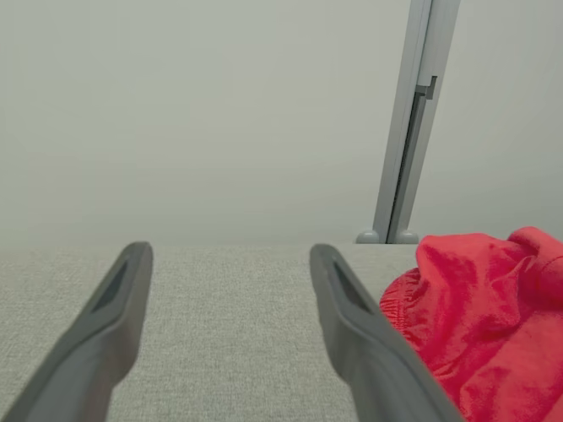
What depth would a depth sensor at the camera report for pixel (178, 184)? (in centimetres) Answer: The camera is 69.8 cm from pixel (178, 184).
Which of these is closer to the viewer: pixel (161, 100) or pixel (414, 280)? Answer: Pixel (414, 280), I think.
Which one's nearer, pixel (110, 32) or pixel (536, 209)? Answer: Looks like pixel (110, 32).
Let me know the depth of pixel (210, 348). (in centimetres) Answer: 27.8 cm from the camera.
